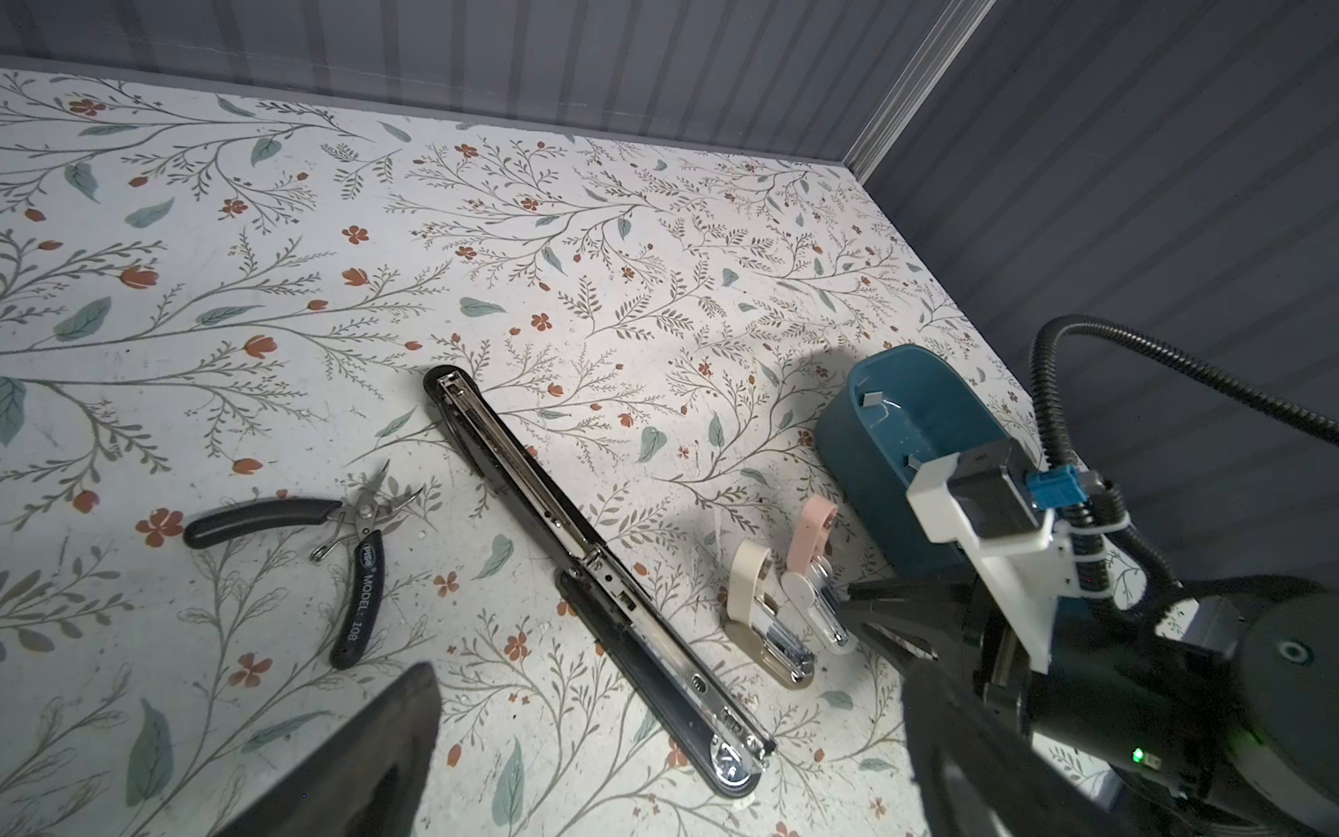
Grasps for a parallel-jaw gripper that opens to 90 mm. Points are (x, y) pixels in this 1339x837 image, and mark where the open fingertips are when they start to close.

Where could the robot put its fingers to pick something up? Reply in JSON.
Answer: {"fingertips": [[723, 640], [773, 549]]}

